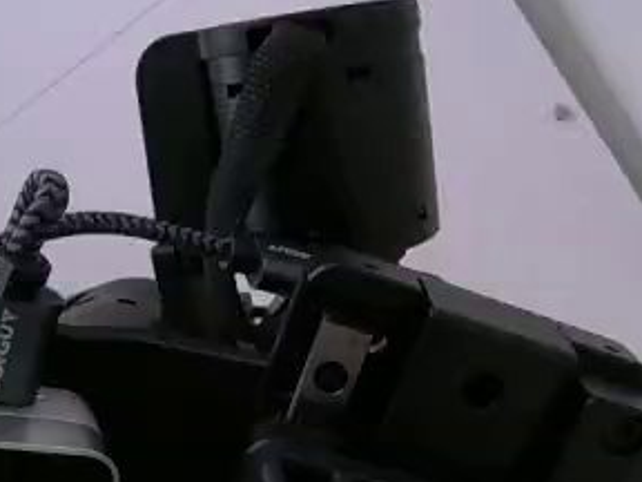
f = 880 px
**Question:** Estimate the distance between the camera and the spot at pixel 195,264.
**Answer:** Approximately 19.0 centimetres

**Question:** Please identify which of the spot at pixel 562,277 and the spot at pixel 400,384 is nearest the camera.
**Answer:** The spot at pixel 400,384

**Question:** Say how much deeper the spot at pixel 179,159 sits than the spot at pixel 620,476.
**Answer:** Approximately 7.2 centimetres

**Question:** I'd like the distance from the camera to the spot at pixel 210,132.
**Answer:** Approximately 21.4 centimetres

